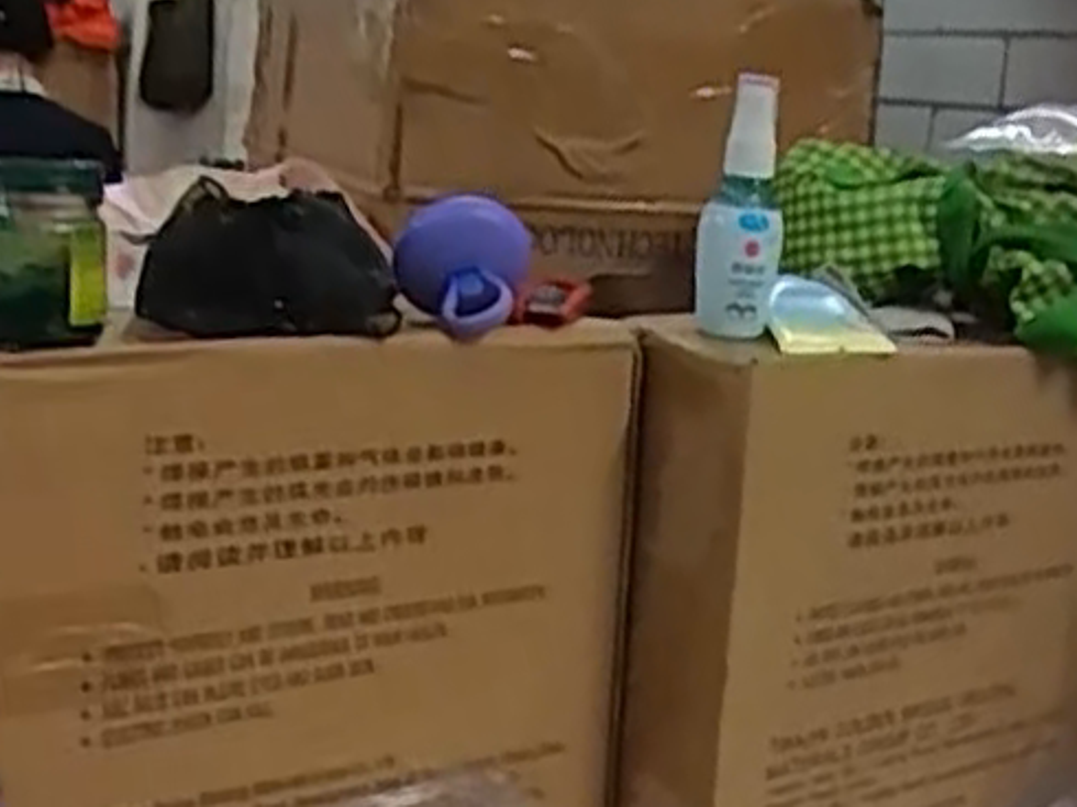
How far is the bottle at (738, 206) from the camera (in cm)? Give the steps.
Edge pixels: (754, 72), (727, 338)
Physical size ≈ 12.4 cm
Size in pixels = √((754 − 727)² + (338 − 72)²) = 267 px
Focal length ≈ 1500 px
Distance = focal length × physical size ÷ size in pixels = 1500 × 12.4 ÷ 267 = 69.7 cm
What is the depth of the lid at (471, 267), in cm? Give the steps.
Edge pixels: (463, 194), (463, 339)
Physical size ≈ 6.3 cm
Size in pixels = 339 − 194 = 145 px
Distance = focal length × physical size ÷ size in pixels = 1500 × 6.3 ÷ 145 = 65.2 cm
